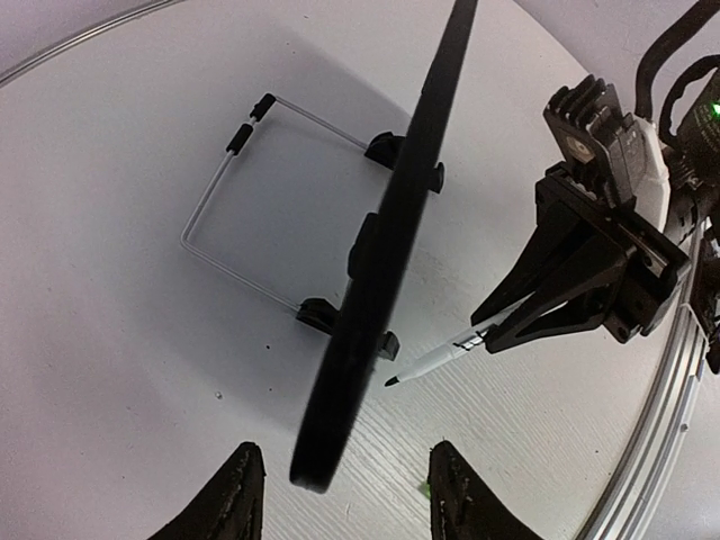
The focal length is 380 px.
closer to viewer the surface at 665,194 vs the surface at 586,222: The surface at 665,194.
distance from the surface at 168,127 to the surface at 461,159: 28 cm.
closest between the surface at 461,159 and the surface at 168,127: The surface at 168,127.
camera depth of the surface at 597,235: 16 cm.
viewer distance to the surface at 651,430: 32 cm.
